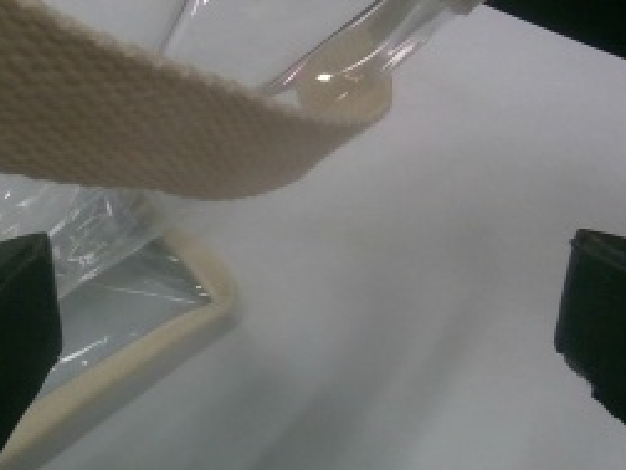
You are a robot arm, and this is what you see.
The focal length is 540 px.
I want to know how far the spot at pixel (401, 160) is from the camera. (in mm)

306 millimeters.

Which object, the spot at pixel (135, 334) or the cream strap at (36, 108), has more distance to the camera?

The spot at pixel (135, 334).

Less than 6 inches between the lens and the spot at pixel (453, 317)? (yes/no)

No.

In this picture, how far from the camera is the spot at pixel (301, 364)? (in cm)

18.8 centimeters.

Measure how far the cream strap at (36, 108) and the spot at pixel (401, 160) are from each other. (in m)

0.262 meters.

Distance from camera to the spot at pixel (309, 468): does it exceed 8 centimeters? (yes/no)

Yes.

